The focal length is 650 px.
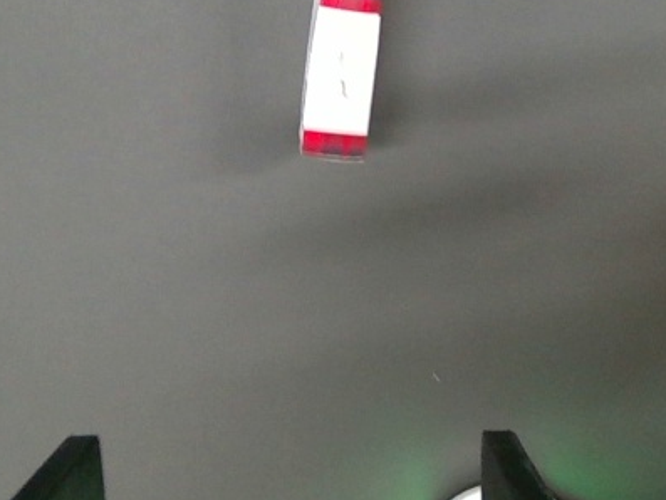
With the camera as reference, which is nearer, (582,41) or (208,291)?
(582,41)

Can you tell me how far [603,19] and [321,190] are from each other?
25.2cm

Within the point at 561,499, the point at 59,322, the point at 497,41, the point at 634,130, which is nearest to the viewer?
the point at 497,41

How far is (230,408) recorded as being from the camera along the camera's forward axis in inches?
24.15

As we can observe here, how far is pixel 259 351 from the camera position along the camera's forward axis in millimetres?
589

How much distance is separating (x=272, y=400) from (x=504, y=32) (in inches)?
14.89

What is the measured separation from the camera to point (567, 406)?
0.64 m

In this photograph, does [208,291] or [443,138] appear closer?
[443,138]

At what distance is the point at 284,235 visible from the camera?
1.779ft

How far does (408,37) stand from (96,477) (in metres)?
0.41

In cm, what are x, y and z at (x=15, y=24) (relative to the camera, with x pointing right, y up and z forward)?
(-22.8, 16.2, 46.1)

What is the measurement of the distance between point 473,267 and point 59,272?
1.154 feet

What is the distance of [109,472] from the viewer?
0.64 metres

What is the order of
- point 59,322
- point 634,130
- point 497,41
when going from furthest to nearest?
point 59,322 → point 634,130 → point 497,41

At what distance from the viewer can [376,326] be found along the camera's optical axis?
1.920ft

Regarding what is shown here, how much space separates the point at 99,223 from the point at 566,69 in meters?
0.39

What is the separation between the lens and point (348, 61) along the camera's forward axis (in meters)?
0.39

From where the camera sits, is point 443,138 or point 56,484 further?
point 443,138

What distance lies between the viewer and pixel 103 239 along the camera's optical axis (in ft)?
1.75

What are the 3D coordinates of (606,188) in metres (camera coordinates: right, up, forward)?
(0.229, 0.051, 0.541)

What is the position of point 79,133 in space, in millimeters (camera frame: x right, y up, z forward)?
(-194, 90, 496)

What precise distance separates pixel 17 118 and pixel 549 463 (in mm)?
585

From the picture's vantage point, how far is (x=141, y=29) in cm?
46.7
